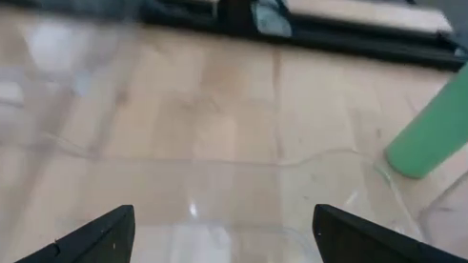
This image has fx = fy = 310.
Side offset from my fingertips to the green bottle?
A: right by 22.6 cm
B: left by 22.6 cm

A

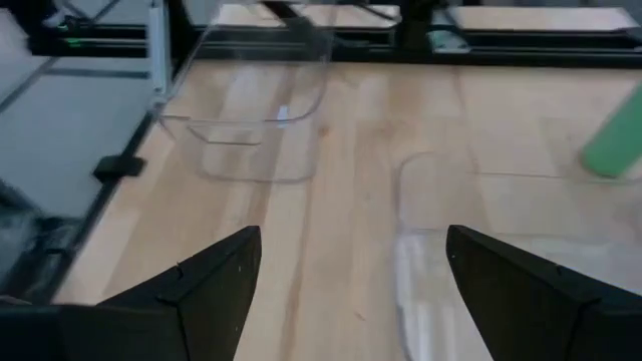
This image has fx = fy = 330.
Side offset from my fingertips to the green bottle?
A: right by 30.3 cm
B: left by 30.3 cm

A

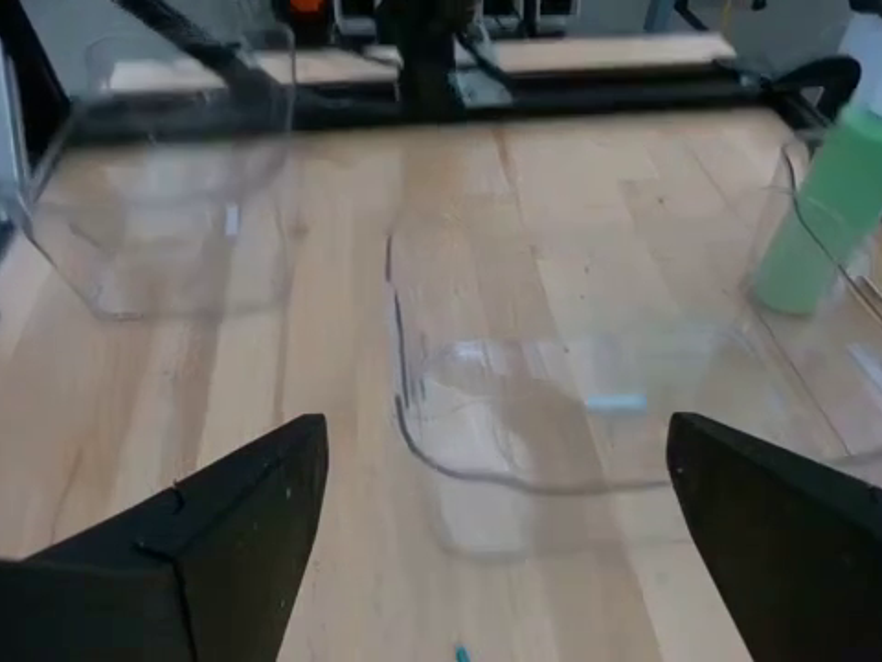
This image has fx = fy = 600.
Side offset from my fingertips to the green bottle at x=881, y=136?
A: left by 23.3 cm
B: right by 23.3 cm

B

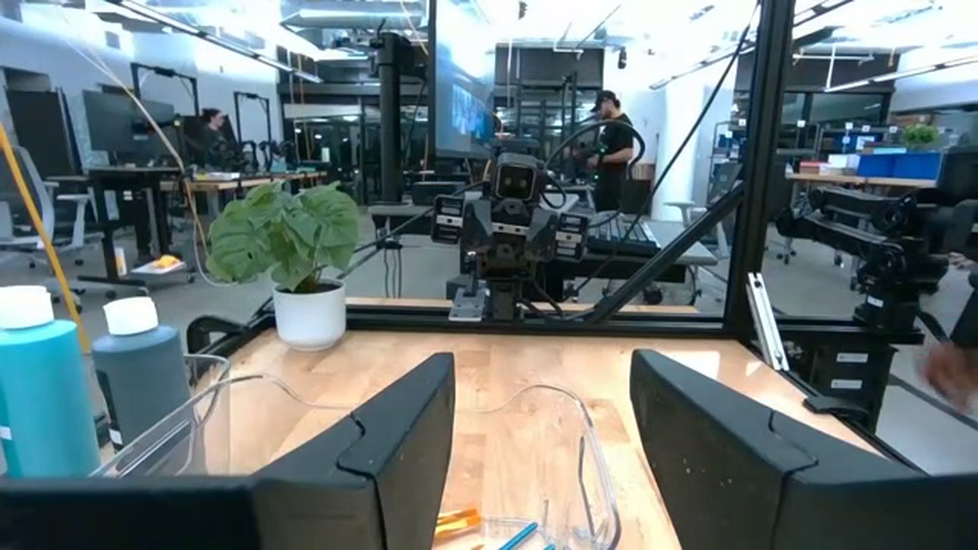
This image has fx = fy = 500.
Side offset from my fingertips to the white cap at x=130, y=313?
A: right by 25.0 cm
B: left by 25.0 cm

B

